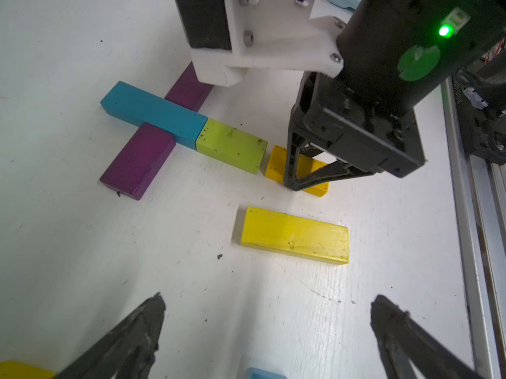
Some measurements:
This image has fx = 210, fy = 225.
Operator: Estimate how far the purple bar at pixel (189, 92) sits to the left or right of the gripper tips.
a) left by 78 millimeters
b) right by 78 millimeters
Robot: a
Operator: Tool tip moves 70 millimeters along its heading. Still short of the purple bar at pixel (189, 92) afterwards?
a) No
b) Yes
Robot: b
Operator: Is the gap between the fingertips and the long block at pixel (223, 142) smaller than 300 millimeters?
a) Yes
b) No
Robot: a
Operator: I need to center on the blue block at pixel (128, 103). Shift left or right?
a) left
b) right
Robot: a
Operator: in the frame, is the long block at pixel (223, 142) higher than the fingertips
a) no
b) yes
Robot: b
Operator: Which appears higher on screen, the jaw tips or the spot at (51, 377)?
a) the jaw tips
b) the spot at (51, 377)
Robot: a
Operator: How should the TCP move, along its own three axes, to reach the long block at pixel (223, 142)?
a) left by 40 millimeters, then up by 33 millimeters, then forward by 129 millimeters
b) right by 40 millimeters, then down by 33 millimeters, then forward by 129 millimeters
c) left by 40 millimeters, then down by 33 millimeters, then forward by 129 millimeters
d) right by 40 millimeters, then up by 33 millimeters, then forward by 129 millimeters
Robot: a
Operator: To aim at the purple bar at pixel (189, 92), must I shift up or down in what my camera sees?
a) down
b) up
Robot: b
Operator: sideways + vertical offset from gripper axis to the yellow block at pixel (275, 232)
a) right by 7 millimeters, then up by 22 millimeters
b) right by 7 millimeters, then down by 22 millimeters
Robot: b
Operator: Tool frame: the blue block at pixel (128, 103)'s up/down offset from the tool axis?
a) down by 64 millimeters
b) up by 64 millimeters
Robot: b
